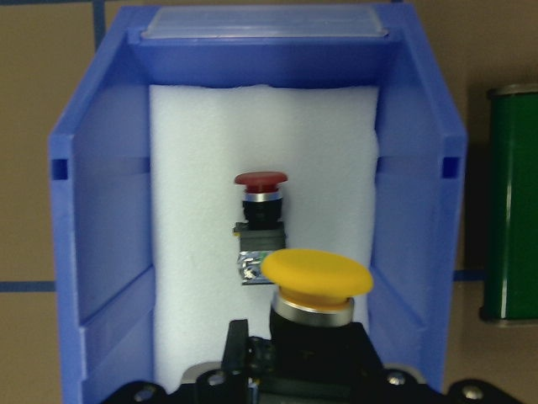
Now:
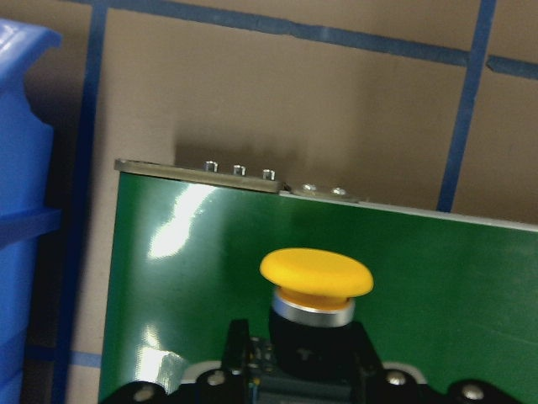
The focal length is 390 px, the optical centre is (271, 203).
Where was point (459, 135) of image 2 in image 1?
out of view
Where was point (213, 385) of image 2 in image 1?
on the gripper
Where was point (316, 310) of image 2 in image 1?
moved
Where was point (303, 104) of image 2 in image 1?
out of view
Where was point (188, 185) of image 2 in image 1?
out of view
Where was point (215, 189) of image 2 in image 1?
out of view
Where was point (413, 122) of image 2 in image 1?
out of view
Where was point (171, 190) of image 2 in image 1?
out of view
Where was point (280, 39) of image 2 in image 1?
out of view
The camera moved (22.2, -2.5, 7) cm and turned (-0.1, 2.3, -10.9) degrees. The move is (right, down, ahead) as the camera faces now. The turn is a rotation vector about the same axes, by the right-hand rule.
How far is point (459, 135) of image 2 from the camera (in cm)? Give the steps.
Same point in image 1: out of view, so can't triangulate
Depth by eye ≈ 25.4 cm
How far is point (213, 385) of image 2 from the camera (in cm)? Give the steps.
Same point in image 1: it moves with the camera, so can't triangulate
Depth by eye ≈ 10.7 cm
